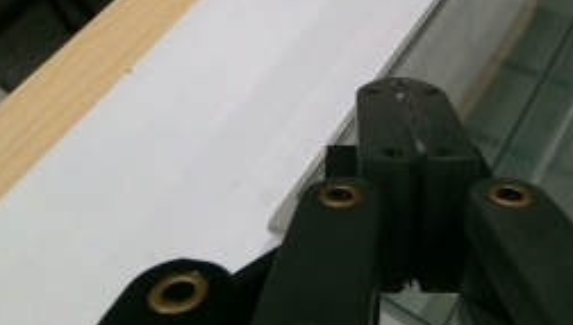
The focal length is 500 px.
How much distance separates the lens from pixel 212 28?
335mm

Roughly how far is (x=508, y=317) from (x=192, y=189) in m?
0.22

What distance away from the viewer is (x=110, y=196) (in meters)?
0.29

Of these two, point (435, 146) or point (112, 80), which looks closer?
point (435, 146)

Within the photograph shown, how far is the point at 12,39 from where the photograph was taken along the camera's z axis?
153.5 cm

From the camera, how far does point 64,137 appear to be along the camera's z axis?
12.80 inches

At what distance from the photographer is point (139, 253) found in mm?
267

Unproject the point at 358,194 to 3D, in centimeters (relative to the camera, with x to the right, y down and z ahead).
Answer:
(1.1, 0.5, 7.7)

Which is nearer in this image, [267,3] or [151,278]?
[151,278]

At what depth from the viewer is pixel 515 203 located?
7.1cm

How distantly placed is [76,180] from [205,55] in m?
0.10

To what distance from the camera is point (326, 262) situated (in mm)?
63

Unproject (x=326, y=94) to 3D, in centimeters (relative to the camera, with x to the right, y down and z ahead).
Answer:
(2.3, -3.9, 27.9)

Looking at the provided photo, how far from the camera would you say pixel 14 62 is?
4.838 ft

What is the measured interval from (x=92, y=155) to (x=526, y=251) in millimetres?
288

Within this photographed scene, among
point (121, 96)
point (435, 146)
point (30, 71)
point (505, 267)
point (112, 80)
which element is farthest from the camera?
point (30, 71)

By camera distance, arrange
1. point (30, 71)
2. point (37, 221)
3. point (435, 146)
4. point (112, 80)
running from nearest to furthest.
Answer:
point (435, 146) → point (37, 221) → point (112, 80) → point (30, 71)

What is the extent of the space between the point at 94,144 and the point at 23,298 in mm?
90

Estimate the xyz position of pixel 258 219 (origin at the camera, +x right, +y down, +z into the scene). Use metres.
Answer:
(-0.013, 0.028, 0.254)

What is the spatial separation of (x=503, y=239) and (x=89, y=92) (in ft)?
1.17

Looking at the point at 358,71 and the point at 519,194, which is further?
the point at 358,71

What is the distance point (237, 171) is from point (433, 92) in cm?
17.0

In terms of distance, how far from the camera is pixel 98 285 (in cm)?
26.6
